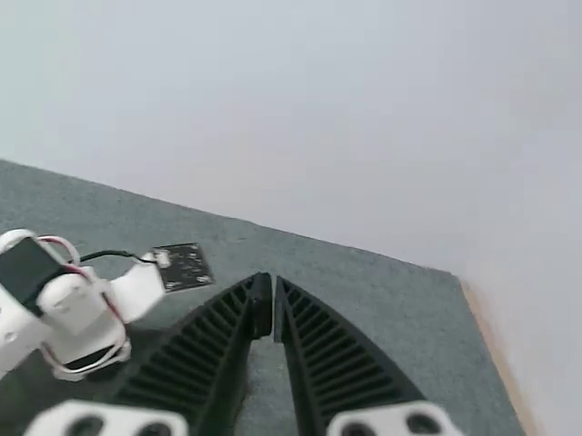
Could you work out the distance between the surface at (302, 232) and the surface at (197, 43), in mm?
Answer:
around 315 millimetres
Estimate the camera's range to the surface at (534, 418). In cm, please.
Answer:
around 55.0 centimetres
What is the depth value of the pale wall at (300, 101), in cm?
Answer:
around 50.5 centimetres
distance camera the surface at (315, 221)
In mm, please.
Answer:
around 636 millimetres
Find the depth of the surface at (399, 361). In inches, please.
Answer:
around 21.3 inches
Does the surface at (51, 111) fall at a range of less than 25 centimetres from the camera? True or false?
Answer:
false
